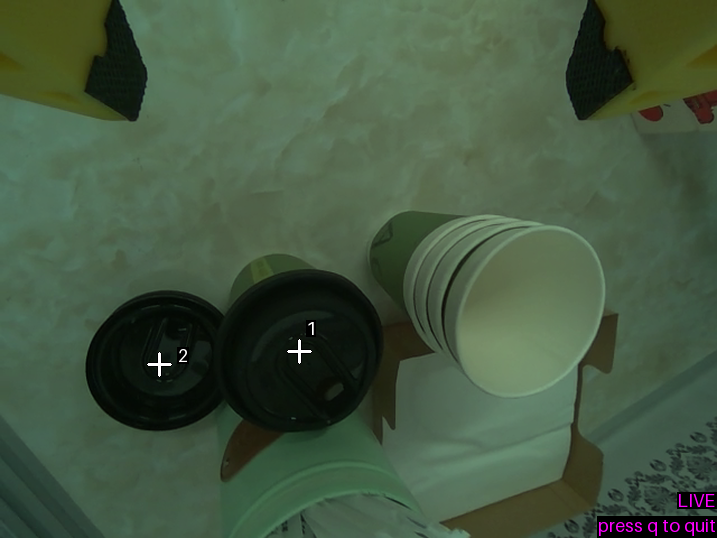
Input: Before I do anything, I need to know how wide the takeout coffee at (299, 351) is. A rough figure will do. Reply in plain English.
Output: The takeout coffee at (299, 351) has a width of 0.08 metres.
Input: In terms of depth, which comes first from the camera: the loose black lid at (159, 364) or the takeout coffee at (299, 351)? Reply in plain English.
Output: Weighing the loose black lid at (159, 364) against the takeout coffee at (299, 351) for camera distance, the nearer is the takeout coffee.
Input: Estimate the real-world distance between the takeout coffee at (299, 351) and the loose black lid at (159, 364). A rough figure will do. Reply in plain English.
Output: The loose black lid at (159, 364) lies at a distance from the takeout coffee at (299, 351) of about 0.13 metres.
